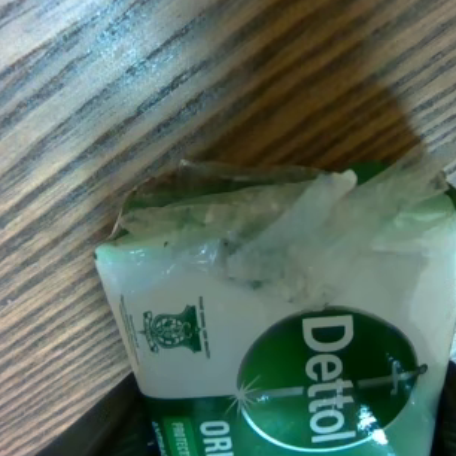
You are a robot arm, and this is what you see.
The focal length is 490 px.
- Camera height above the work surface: 8.4 centimeters
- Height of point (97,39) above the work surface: 0.0 centimeters
